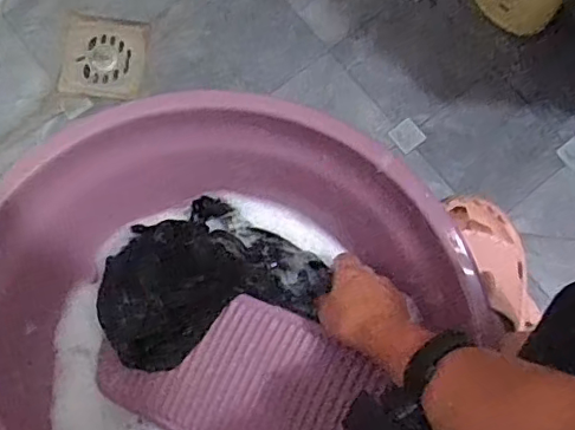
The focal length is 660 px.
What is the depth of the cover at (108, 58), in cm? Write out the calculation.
Edges: (62, 58), (147, 58)
Real size ≈ 10.5 cm
Size in the image = 147 − 62 = 85 px
Depth = focal length × real size / size in the image = 660 × 10.5 / 85 = 81.5 cm
